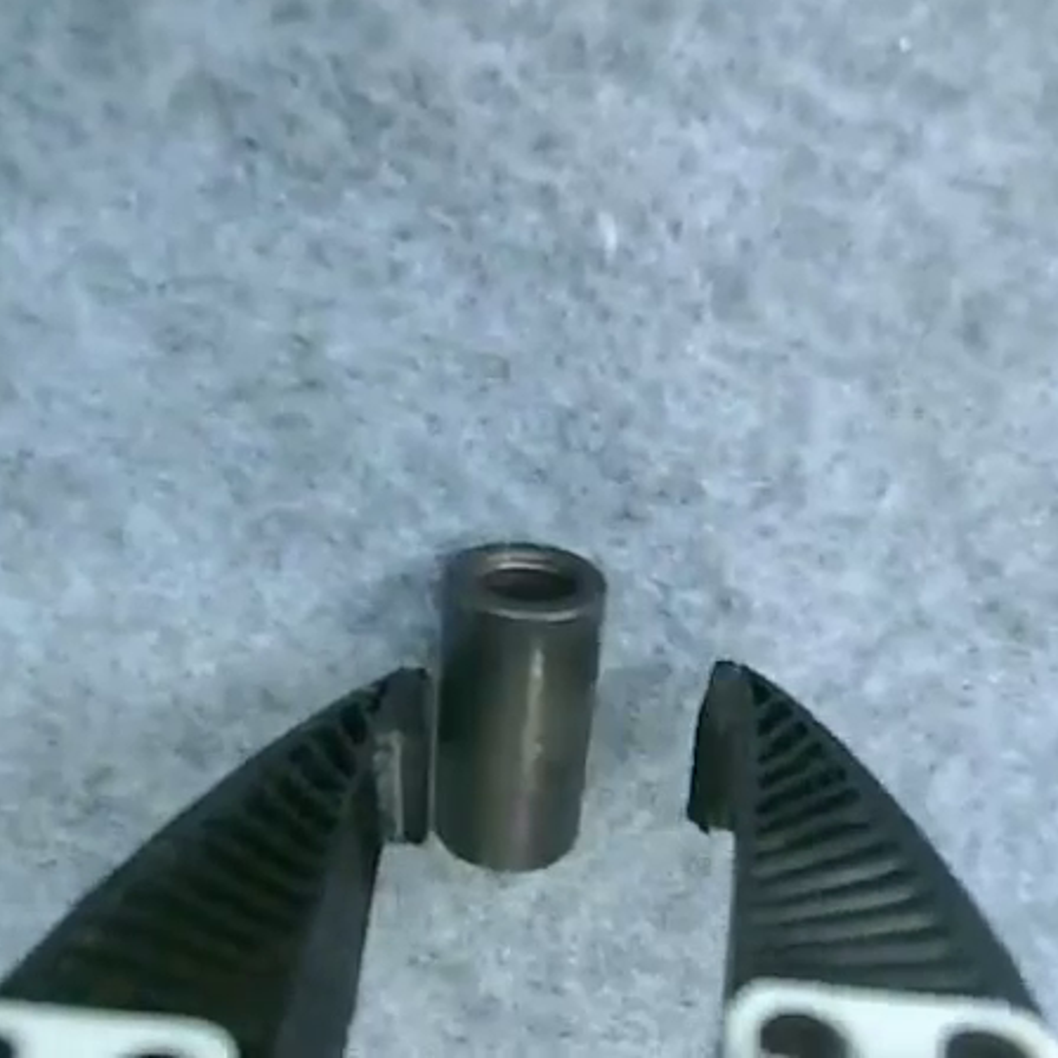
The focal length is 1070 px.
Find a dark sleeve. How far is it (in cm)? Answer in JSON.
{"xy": [520, 707], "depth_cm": 10.6}
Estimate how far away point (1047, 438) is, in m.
0.120
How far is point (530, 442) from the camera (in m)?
0.117
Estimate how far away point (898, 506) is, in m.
0.122
